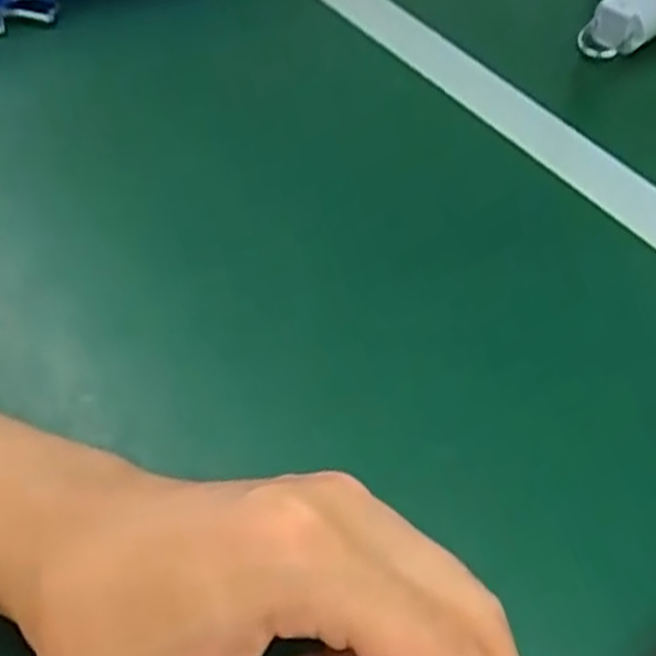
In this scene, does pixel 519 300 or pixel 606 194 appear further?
pixel 606 194

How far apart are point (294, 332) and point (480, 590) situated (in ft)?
1.847

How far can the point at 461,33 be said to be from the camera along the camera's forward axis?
0.702 meters

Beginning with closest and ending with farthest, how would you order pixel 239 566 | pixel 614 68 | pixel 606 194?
pixel 239 566 → pixel 614 68 → pixel 606 194

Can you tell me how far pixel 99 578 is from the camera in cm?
19.9

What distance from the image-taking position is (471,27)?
698 millimetres

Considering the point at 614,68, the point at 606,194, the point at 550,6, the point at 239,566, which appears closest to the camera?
the point at 239,566

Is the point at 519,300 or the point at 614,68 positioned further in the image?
the point at 519,300

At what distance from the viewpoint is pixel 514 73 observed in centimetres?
74.8

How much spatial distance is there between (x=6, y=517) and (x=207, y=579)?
69mm

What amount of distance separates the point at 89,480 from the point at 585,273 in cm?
50.5

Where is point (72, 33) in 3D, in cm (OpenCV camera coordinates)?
(-16.0, -18.6, 55.7)

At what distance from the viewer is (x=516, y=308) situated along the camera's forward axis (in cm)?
70.2

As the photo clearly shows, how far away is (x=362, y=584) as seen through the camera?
0.184m

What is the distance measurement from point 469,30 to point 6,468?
589mm

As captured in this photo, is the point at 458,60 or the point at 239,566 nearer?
the point at 239,566

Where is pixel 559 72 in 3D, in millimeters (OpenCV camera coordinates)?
(219, -239, 751)

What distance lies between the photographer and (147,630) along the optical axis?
184 mm

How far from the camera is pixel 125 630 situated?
0.616 feet

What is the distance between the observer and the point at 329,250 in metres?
0.704

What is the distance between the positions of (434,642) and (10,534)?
113 mm

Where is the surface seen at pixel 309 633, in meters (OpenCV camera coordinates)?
(-0.004, 0.072, 0.183)

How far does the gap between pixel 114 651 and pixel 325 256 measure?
0.545 meters
